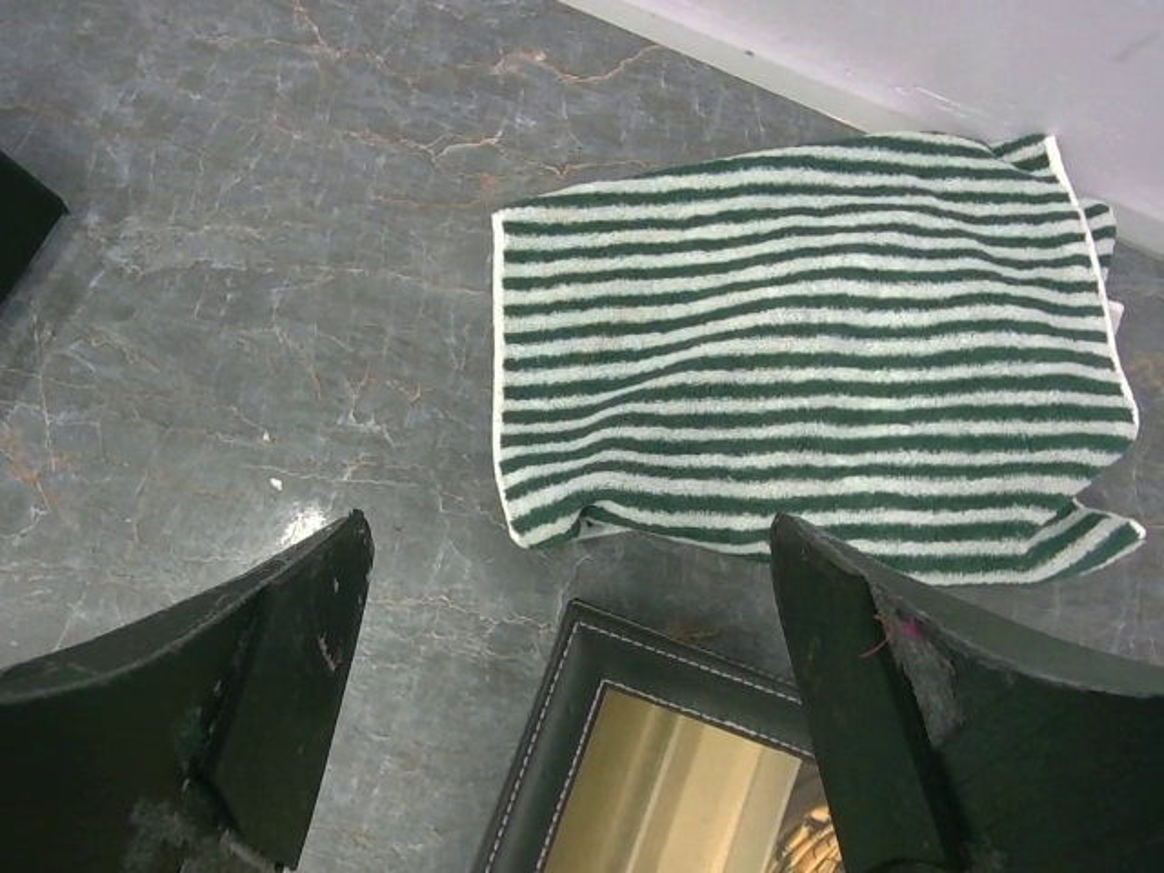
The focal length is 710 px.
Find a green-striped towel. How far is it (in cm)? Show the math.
Pixel: (855, 337)
Edges: (497, 358), (1117, 358)
Size in pixels = 1117 − 497 = 620 px
True size ≈ 34.3 cm
Distance from the camera = focal length × true size ÷ size in pixels = 710 × 34.3 ÷ 620 = 39.3 cm
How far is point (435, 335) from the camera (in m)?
0.409
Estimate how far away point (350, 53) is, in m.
0.443
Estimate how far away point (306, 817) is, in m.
0.115
